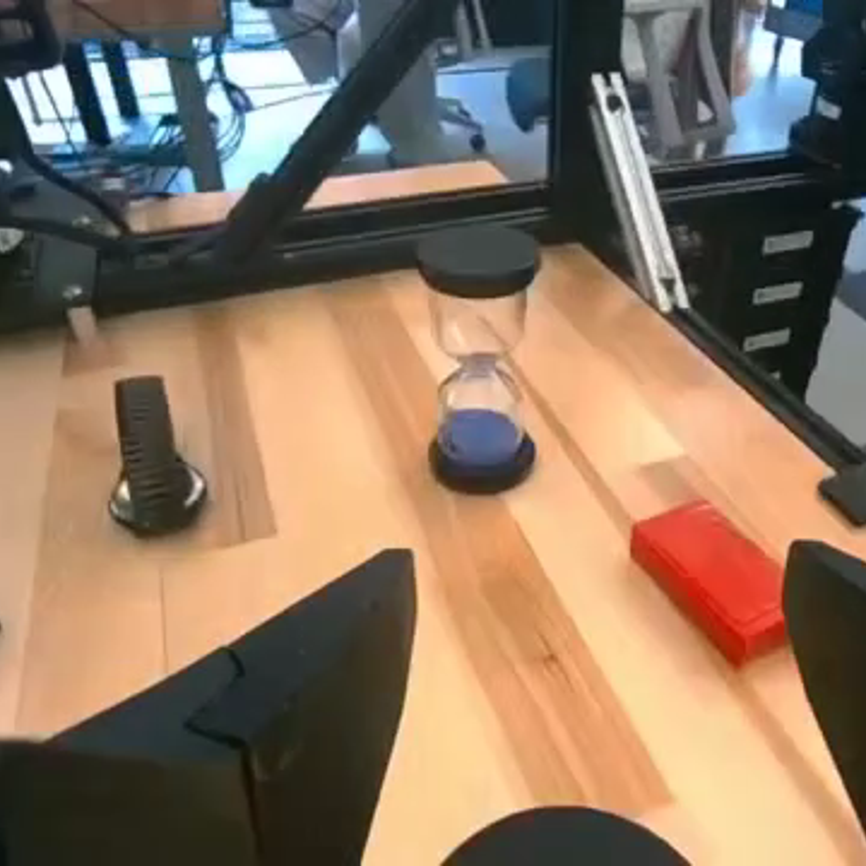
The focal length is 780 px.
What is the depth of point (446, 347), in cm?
30.3
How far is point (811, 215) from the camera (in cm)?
58.8
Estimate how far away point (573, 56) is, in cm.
46.3
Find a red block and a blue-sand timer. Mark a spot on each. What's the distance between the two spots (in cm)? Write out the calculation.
Red block: at (710, 578), depth ≈ 26.9 cm
Blue-sand timer: at (482, 362), depth ≈ 30.5 cm
Offset across the image ≈ 11.3 cm
Depth offset = 30.5 − 26.9 = 3.6 cm
Straight-line distance = √(offset across the image² + depth offset²) = √(11.3² + 3.6²) = 11.9 cm
